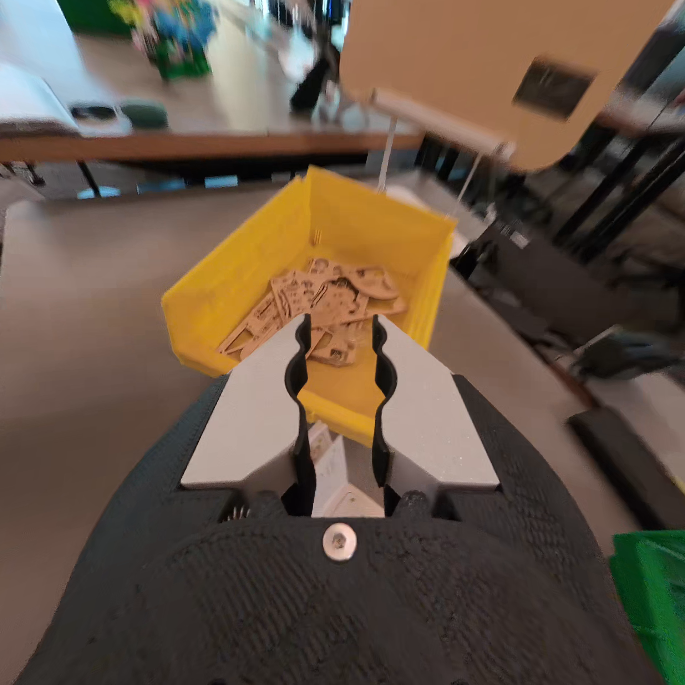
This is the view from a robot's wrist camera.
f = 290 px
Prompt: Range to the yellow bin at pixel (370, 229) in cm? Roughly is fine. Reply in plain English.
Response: About 41 centimeters from the camera.

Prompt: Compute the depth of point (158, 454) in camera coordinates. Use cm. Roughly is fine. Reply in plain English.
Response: It's 7 centimeters away.

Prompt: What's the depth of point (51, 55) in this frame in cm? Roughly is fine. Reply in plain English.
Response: 53 centimeters.

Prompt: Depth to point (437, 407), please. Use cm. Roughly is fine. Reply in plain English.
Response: Roughly 8 centimeters from the viewpoint.

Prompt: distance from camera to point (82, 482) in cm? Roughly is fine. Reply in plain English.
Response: 23 centimeters, roughly.

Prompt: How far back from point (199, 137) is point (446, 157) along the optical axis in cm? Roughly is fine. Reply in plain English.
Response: 171 centimeters behind.

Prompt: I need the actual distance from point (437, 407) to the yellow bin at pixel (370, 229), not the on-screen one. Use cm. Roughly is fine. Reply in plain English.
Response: Approximately 38 centimeters.

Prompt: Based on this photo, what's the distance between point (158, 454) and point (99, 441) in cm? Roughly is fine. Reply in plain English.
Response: Around 26 centimeters.

